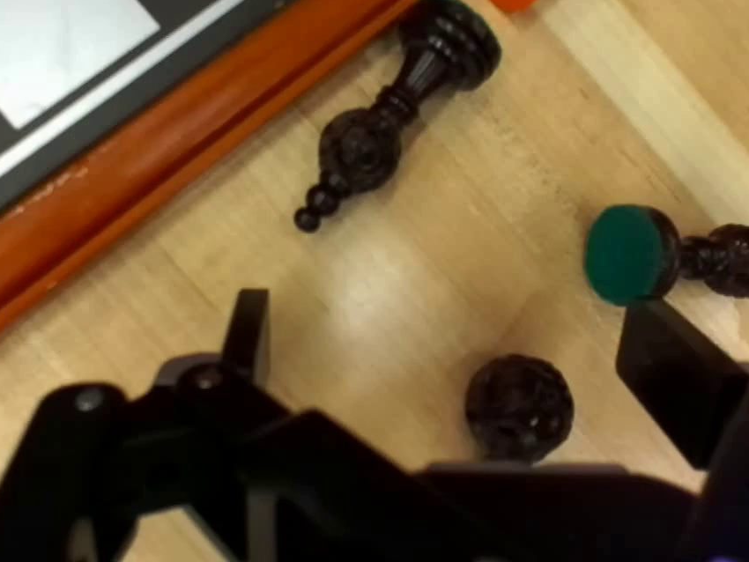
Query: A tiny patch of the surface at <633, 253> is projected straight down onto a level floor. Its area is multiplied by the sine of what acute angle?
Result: Around 12°.
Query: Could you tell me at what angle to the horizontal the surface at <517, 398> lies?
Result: Around 27°.
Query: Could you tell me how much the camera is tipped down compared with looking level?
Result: Around 75°.
